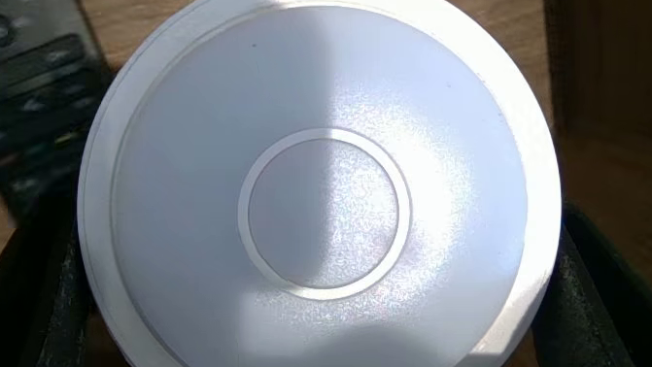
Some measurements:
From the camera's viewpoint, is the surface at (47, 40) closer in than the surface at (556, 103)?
Yes.
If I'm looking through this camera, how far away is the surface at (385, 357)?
It's about 9.1cm away.
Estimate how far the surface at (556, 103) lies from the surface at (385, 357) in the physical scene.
Roughly 17.8cm.
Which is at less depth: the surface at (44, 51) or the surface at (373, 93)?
That would be the surface at (373, 93).
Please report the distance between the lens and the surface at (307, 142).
It's about 8.8cm away.
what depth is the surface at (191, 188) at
Its depth is about 8.7cm.
